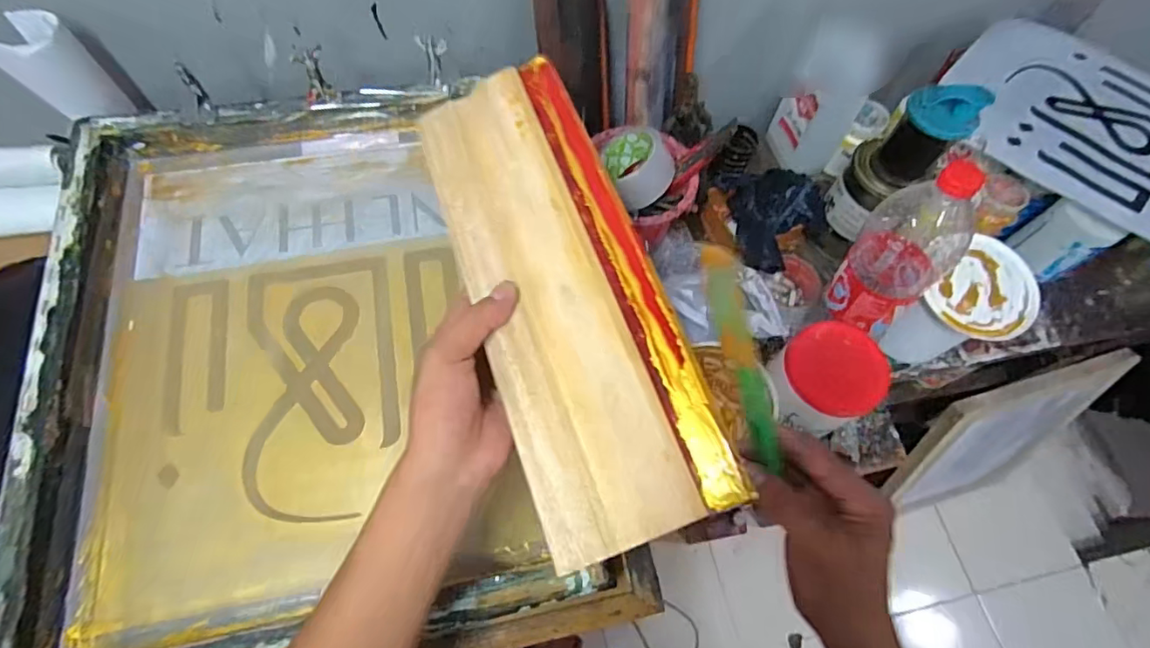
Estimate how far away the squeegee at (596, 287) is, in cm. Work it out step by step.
Endpoints: (479, 81), (665, 536)
Physical span ≈ 33.2 cm
Span in pixels = √((665 - 479)² + (536 - 81)²) = 492 px
Focal length ≈ 540 px
Distance from the camera = focal length × physical span / span in pixels = 540 × 33.2 / 492 = 36.4 cm
